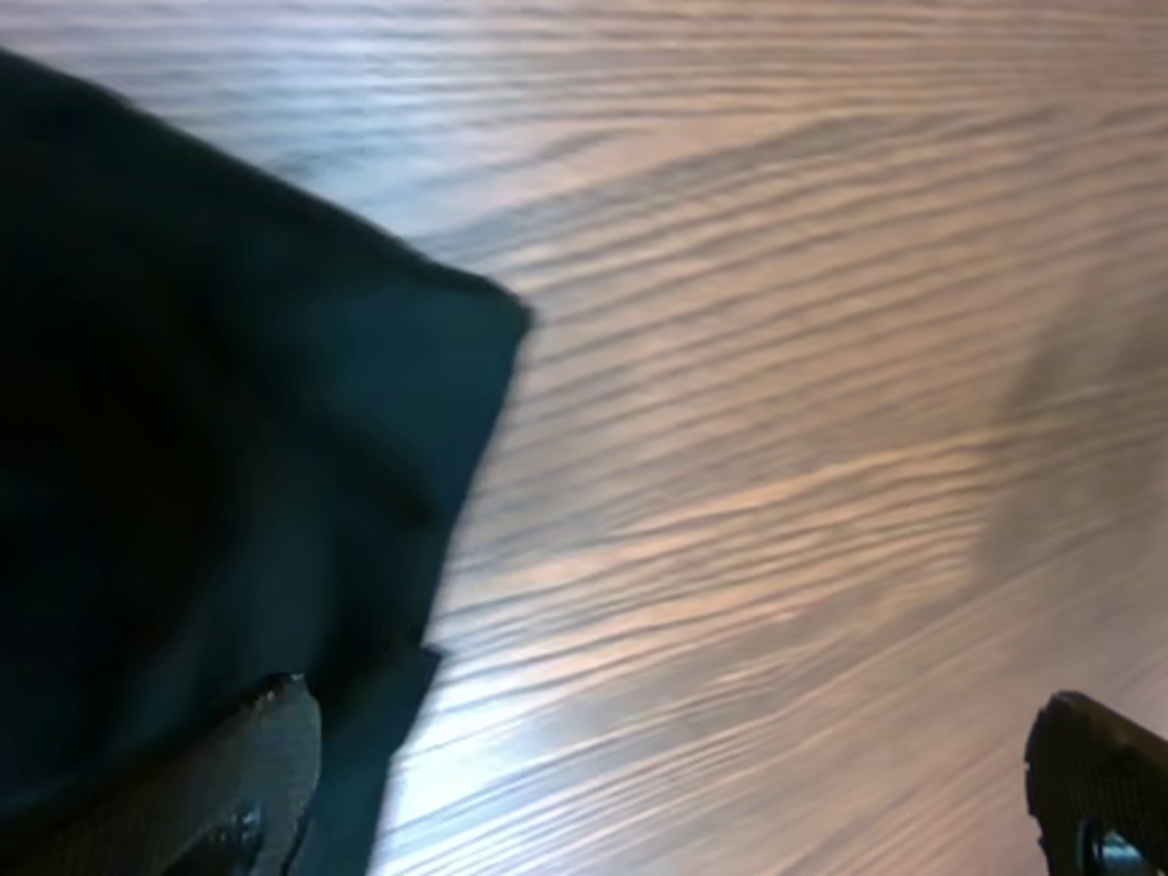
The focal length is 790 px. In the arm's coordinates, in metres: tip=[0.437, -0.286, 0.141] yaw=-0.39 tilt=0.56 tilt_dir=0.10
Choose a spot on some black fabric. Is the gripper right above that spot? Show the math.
Black fabric: at (203, 375)
Going straight down, the gripper lands at: (424, 464)
Offset right in the image ≈ -0.051 m
Offset up in the image ≈ 0.027 m
Image right, in the arm's axes = (cos(yaw), sin(yaw)) = (cos(-0.39), sin(-0.39)) = (0.925, -0.380)
Image up, in the arm's axes = (-sin(yaw), cos(yaw)) = (0.380, 0.925)
Move = offset right × image right + offset up × image up = -0.051 × (0.925, -0.380) + 0.027 × (0.380, 0.925) = (-0.037, 0.044) m
Target = tip + move = (0.437, -0.286) + (-0.037, 0.044) = (0.400, -0.242) m
Length of the move = √((-0.037)² + 0.044²) = 0.057 m
Lined up (within 0.02 m)? 0.057 ≥ 0.02, so no
